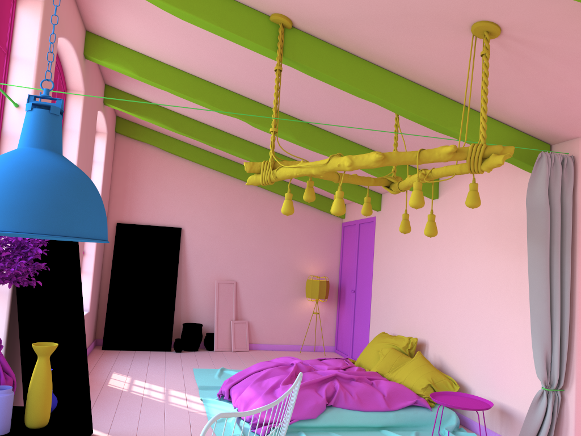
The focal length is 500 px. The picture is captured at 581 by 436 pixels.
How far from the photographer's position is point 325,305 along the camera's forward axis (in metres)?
9.98

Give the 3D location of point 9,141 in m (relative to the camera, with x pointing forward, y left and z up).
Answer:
(3.83, 2.14, 0.63)

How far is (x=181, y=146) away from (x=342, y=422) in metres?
6.03

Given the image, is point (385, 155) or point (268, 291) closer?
point (385, 155)

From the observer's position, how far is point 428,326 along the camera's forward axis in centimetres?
656

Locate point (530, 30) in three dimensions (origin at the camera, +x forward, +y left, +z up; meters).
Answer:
(3.24, -1.54, 1.24)

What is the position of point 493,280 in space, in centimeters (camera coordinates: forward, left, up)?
(535, -216, -60)

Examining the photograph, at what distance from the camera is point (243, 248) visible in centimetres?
966

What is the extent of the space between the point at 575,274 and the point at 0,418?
168 inches

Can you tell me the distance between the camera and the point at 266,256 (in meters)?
9.76

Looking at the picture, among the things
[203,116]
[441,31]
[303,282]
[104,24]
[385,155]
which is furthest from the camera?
[303,282]

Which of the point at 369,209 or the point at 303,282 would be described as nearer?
the point at 369,209

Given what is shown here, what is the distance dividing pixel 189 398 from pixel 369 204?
3.30 meters

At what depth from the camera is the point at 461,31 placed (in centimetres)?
348

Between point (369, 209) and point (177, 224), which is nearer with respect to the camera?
point (369, 209)

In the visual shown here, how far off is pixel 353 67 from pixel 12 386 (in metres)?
3.35

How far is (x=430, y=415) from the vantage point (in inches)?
213

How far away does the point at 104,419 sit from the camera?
16.4 ft

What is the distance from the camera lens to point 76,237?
5.42 feet

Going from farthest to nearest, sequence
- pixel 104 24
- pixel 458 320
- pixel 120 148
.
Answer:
pixel 120 148 → pixel 458 320 → pixel 104 24

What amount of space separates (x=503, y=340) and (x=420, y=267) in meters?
1.94

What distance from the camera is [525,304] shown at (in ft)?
15.9

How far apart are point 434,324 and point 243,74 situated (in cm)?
386
